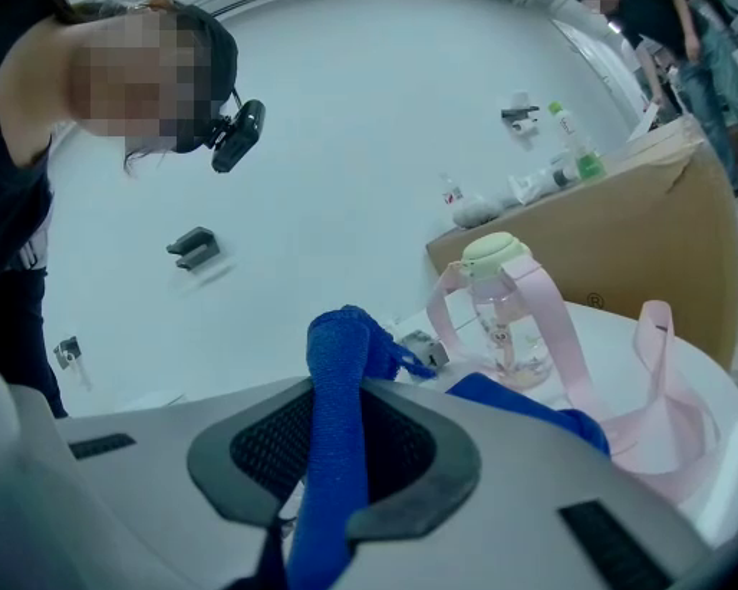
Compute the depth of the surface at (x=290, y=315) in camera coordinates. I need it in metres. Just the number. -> 0.787
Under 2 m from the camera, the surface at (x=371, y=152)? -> yep
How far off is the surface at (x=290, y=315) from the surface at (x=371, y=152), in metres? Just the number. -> 0.744
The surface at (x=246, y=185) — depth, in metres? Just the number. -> 0.719
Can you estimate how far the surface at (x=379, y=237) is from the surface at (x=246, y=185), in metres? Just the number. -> 0.585
